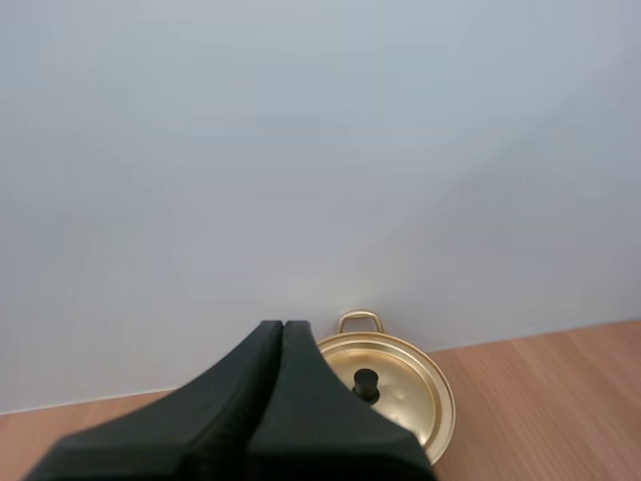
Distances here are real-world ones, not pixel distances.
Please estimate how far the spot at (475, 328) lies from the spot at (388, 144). Close to 29.6 centimetres.
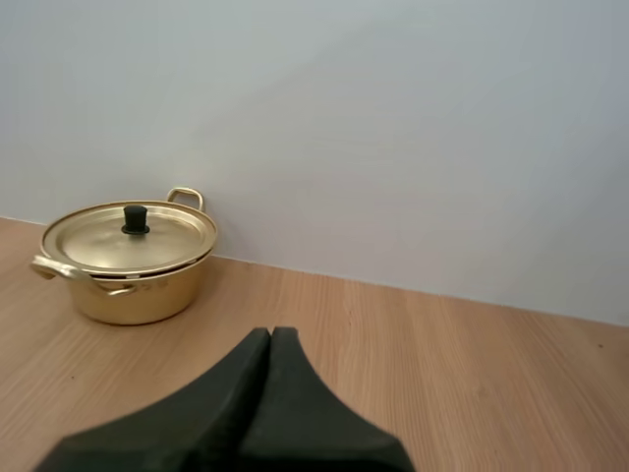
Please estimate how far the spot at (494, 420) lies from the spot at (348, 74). Close to 37.1 centimetres.
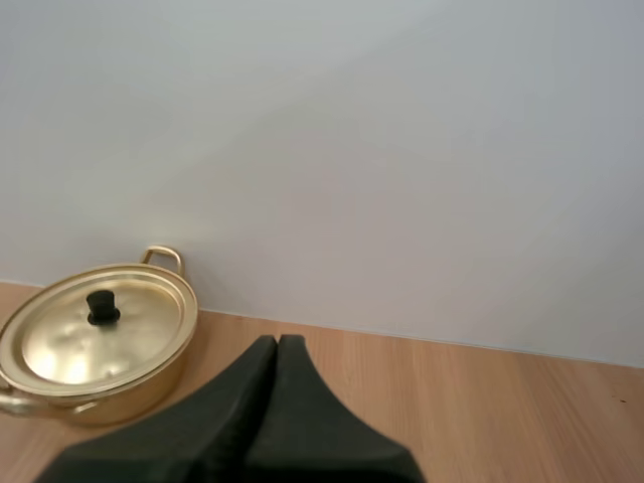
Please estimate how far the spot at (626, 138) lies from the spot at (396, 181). Close to 19.8 centimetres.
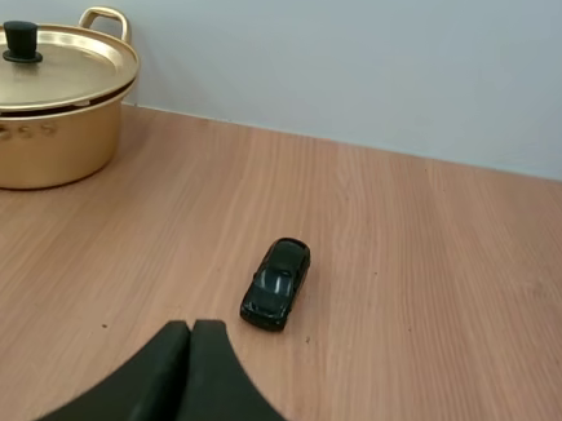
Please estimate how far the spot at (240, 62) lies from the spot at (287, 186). Close to 13.1 centimetres.
